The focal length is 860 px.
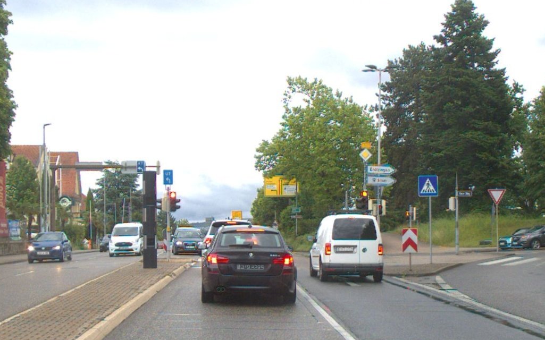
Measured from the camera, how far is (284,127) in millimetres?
72463

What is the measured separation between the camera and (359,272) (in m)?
24.0

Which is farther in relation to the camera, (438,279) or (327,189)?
(327,189)

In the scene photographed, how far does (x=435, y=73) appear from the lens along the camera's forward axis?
7780cm

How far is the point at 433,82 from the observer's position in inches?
3030

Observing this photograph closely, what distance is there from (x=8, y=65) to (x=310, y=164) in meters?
27.2

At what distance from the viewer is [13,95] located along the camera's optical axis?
57.1 metres

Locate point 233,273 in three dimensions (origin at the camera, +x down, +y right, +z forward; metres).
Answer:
(1.81, -0.71, 15.63)

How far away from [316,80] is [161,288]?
176 ft

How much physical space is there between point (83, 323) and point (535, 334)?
252 inches

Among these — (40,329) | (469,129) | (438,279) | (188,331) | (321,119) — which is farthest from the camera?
(469,129)

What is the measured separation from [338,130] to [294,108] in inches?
189

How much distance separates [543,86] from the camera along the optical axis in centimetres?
7363

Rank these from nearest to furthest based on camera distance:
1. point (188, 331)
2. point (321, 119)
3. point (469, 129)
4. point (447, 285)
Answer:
point (188, 331) → point (447, 285) → point (321, 119) → point (469, 129)

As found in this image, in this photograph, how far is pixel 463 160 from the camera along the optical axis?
74197 mm

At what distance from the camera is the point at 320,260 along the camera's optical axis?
24389 mm

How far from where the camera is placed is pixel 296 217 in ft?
251

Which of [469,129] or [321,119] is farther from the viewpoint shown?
[469,129]

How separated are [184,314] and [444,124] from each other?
66345 millimetres

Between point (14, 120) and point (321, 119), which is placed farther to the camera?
point (321, 119)

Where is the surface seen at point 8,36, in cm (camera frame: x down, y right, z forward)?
(-854, -1780, 5833)

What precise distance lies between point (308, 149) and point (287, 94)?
5.02 metres

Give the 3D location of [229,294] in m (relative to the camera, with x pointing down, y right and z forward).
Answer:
(2.27, -0.82, 16.37)
